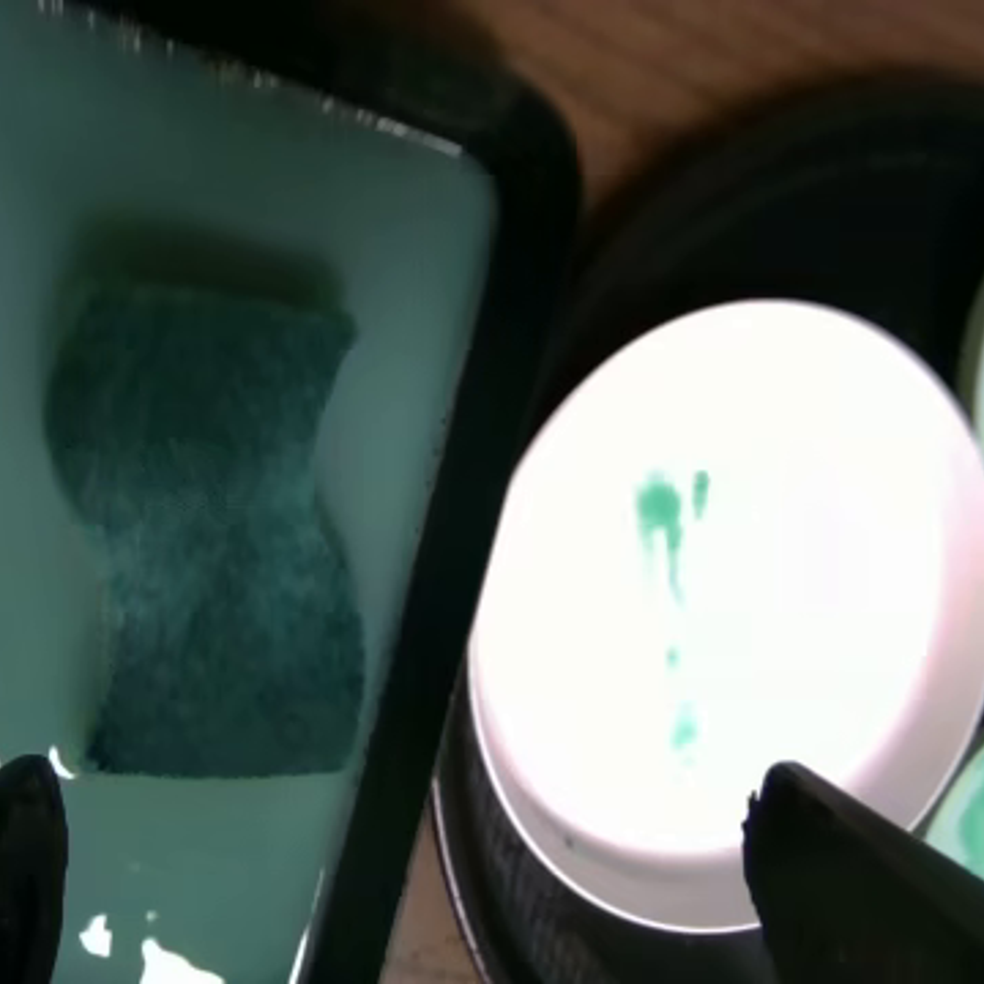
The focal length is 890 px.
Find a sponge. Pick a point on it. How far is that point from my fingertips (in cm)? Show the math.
Where the fingertips would meet: pixel (400, 808), depth ≈ 9.5 cm
Sponge: pixel (206, 534), depth ≈ 20.6 cm
Forward = object depth - fingertip depth = 20.6 - 9.5 = 11.1 cm
Right of the fingertips ≈ -4.6 cm
Down from the fingertips ≈ -2.4 cm
Distance = sqrt(forward^2 + right^2 + down^2) = sqrt(11.1^2 + (-4.6)^2 + (-2.4)^2) = 12.3 cm
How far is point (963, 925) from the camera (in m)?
0.062
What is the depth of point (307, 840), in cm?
24.3
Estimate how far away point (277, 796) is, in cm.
23.9
